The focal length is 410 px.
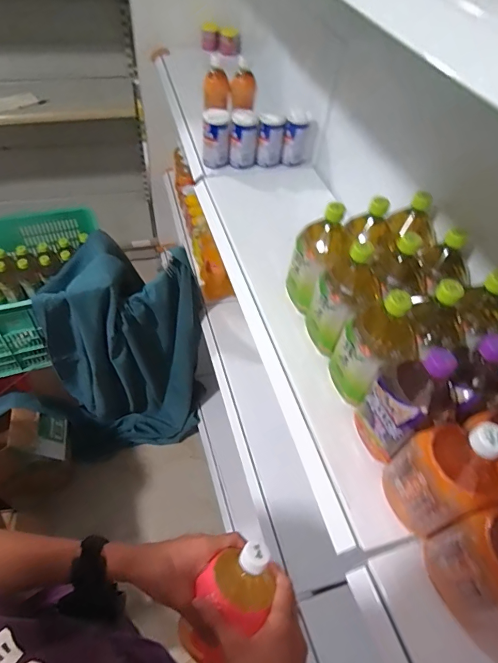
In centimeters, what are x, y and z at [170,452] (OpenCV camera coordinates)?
(-31.6, 48.8, 161.2)

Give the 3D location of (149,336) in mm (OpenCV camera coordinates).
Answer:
(-328, 18, 1328)

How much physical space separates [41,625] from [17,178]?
94.06 inches

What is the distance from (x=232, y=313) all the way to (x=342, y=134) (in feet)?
2.037

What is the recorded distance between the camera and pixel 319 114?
1.072 m

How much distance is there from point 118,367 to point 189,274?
420mm

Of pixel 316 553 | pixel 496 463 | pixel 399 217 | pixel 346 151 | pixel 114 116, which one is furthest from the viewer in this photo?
pixel 114 116

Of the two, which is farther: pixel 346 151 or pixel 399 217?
pixel 346 151

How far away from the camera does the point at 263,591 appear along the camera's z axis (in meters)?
0.449

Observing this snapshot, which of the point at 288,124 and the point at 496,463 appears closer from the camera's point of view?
the point at 496,463

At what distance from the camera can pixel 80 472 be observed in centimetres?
155.5

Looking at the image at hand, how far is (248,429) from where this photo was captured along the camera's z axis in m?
1.220

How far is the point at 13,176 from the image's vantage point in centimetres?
219.1

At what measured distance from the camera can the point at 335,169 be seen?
106.4 centimetres

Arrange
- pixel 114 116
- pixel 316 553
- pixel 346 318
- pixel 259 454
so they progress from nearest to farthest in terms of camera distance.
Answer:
pixel 346 318 < pixel 316 553 < pixel 259 454 < pixel 114 116

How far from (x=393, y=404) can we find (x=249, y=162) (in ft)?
2.567

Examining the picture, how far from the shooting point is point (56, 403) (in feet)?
4.469

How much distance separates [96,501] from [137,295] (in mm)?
852

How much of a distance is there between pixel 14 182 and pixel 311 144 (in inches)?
72.95

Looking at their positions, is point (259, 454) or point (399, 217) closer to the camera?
point (399, 217)

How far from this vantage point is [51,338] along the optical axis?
1.230 metres

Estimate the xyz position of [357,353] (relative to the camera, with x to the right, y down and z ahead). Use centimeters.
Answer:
(15.2, 3.1, 58.4)

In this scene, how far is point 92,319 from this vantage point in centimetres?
123.5
